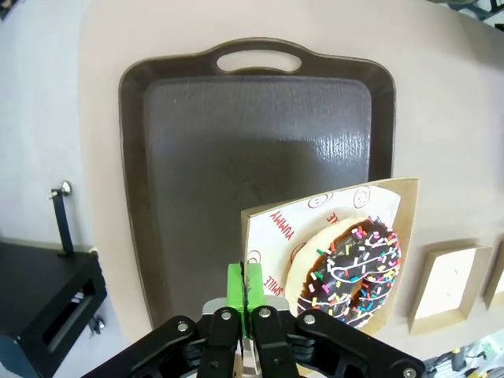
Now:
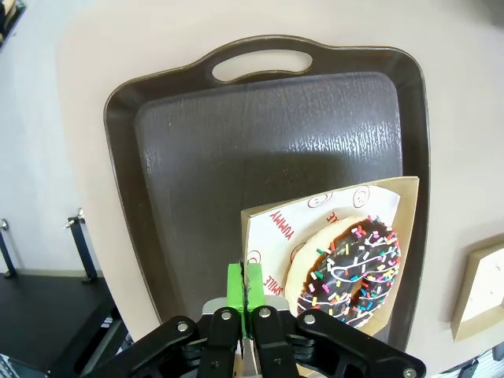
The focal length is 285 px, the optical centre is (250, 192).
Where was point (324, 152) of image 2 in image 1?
[303, 144]
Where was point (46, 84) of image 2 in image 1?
[47, 56]
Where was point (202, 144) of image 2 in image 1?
[199, 122]
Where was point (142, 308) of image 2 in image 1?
[123, 267]
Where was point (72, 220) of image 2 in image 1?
[55, 191]
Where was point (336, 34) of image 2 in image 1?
[325, 44]
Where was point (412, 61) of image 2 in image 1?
[386, 74]
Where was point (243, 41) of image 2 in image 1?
[247, 40]
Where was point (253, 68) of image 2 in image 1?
[252, 64]
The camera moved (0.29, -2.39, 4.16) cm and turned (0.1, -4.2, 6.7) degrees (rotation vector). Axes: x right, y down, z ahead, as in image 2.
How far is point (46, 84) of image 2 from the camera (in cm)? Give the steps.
In image 1: (47, 56)
Lens distortion: too large to triangulate
Estimated depth ≈ 100.1 cm
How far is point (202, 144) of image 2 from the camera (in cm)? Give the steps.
In image 1: (199, 122)
Lens distortion: small
Corrected for the turn = (199, 122) rotated by (-0.1, 4.2, -6.7) degrees = (213, 128)
Disparity in y = 128 - 144 = -16 px
Pixels from centre = 128 - 192 = -64 px
Depth = (focal length · move down - pixels from centre · move ahead) / disparity = (285 · (-2.39) - (-64) · 4.16) / (-16) = (-681.15 - (-266.24)) / (-16) = -414.91 / (-16) = 25.9 cm
